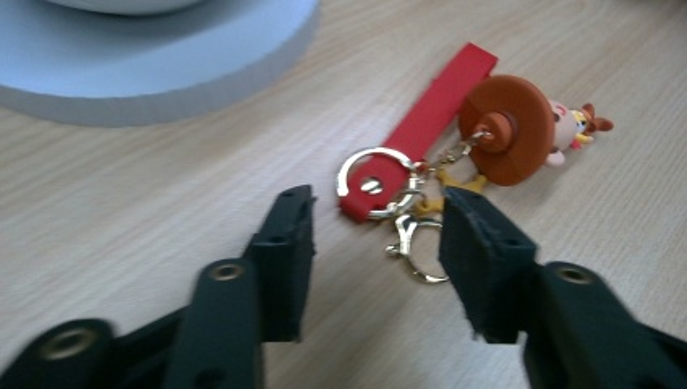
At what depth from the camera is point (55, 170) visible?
11.8 cm

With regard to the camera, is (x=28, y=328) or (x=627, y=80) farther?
(x=627, y=80)

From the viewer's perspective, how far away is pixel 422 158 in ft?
0.45

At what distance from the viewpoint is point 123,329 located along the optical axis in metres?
0.10

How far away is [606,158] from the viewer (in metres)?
0.15

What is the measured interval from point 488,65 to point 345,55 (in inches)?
2.53

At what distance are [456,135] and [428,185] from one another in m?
0.03

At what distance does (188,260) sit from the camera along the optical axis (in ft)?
0.36

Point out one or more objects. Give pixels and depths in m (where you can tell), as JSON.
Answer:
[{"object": "silver ring", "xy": [373, 182]}, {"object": "round brown hat", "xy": [509, 132], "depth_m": 0.121}]

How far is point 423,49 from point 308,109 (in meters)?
0.07

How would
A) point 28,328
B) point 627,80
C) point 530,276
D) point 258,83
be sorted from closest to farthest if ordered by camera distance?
point 530,276 → point 28,328 → point 258,83 → point 627,80

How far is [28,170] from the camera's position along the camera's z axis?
0.12m

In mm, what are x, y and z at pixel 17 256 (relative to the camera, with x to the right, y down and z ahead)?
(-97, 19, 104)

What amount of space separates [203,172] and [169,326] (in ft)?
0.24

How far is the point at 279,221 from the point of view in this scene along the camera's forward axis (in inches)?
3.05

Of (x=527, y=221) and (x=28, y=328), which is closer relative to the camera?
(x=28, y=328)

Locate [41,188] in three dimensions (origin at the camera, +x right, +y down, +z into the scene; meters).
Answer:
(-0.099, -0.002, 0.115)

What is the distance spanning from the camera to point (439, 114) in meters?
0.14
